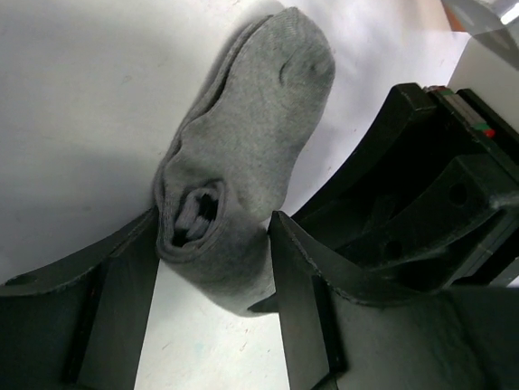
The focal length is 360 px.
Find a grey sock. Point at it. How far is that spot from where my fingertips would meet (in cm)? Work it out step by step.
Where the fingertips would meet: at (214, 217), depth ≈ 14.9 cm
Grey sock: at (224, 172), depth ≈ 16.1 cm
Forward = object depth - fingertip depth = 16.1 - 14.9 = 1.2 cm
Right of the fingertips ≈ 0.4 cm
Down from the fingertips ≈ -1.9 cm
Distance = √(forward² + right² + down²) = √(1.2² + 0.4² + (-1.9)²) = 2.3 cm
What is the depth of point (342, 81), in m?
0.24
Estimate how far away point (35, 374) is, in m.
0.06
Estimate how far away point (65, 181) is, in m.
0.12
